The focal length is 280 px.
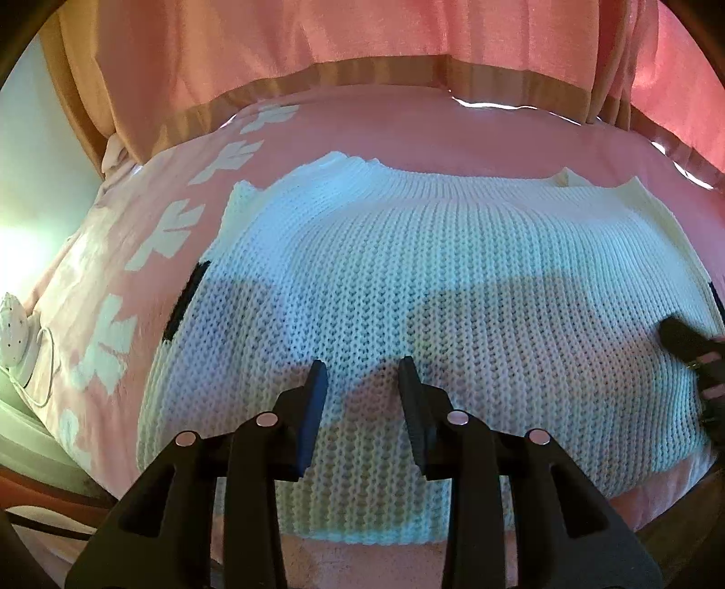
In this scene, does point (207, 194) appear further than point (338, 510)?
Yes

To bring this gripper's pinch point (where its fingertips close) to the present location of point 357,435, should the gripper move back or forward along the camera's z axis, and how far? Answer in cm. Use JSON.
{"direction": "back", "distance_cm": 3.0}

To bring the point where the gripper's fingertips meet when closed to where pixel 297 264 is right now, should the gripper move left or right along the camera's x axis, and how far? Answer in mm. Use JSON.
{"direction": "left", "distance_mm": 33}

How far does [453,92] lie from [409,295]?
17.32 inches

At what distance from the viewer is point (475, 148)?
0.879 feet

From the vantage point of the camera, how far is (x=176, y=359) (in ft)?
0.35

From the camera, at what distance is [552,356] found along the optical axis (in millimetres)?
107

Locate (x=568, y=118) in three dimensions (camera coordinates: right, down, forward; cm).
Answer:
(37.2, -32.0, 31.9)

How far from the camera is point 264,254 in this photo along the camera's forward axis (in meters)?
0.14

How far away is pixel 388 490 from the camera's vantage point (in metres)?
0.09

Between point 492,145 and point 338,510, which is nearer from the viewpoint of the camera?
point 338,510

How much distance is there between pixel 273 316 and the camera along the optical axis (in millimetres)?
125

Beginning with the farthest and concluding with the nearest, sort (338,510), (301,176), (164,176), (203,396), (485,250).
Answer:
(164,176), (301,176), (485,250), (203,396), (338,510)

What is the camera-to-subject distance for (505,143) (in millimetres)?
273

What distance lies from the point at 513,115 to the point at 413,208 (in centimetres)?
34.3

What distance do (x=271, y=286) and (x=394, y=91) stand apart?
44.6 cm

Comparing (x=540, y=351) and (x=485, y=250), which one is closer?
(x=540, y=351)

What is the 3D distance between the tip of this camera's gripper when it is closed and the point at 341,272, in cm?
4.8

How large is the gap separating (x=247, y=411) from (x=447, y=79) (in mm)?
536

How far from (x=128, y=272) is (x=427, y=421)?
12.82 inches

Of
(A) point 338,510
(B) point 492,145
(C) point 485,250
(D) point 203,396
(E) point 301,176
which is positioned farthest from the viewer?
(B) point 492,145

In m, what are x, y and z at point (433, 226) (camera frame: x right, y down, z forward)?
(0.040, -0.039, 0.148)

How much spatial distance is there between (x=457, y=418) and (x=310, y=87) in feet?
1.77

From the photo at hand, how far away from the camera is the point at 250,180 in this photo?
0.28m

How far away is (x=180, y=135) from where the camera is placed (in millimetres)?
396

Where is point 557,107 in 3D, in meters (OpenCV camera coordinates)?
(0.347, -0.335, 0.317)

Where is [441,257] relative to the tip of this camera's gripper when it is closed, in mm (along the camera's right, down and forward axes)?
(40, -54, 6)
